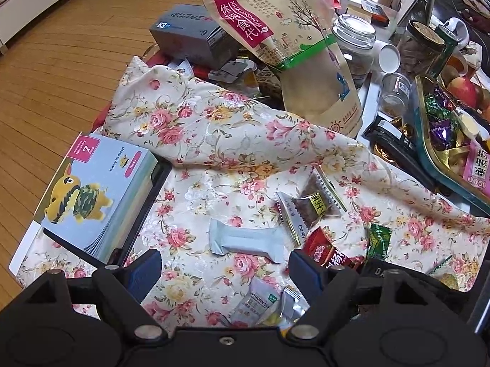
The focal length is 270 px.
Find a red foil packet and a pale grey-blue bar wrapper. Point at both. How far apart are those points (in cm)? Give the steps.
Red foil packet: pixel (325, 248), depth ≈ 25.4 cm
Pale grey-blue bar wrapper: pixel (243, 241), depth ≈ 26.5 cm
Gap in the image plane ≈ 8.4 cm
Depth gap = 26.5 - 25.4 = 1.1 cm
Straight-line distance = sqrt(gap in the image plane^2 + depth gap^2) = sqrt(8.4^2 + 1.1^2) = 8.5 cm
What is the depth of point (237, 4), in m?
0.244
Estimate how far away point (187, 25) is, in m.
0.308
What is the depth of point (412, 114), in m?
0.333
